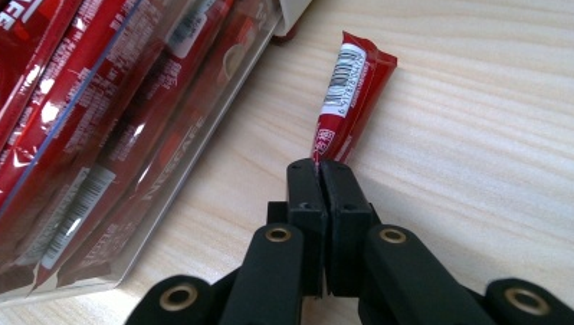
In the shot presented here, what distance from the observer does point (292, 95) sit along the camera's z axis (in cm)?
14.9

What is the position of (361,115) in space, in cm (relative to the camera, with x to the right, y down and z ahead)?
(2.6, -1.7, 11.1)

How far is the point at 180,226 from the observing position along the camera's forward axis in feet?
0.438

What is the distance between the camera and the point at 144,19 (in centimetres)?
8.4

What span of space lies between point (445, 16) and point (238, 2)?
10.3 centimetres

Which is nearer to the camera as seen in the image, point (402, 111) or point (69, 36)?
point (69, 36)

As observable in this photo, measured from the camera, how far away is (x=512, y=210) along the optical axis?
11.3cm

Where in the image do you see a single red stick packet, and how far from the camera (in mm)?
(350, 89), 107 mm

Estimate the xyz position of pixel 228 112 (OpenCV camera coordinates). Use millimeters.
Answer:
(-29, -24, 151)

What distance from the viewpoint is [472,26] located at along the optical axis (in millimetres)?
146

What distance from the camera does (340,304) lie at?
0.110 meters

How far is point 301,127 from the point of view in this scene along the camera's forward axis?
0.141 m

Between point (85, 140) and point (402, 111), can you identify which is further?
point (402, 111)

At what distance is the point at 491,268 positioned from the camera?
0.108 metres

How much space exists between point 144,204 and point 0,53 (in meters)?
0.068

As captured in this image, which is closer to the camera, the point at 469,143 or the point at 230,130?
the point at 469,143

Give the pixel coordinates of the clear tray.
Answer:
[134, 204]

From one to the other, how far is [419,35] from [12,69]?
165 millimetres

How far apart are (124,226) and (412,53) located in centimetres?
14.3
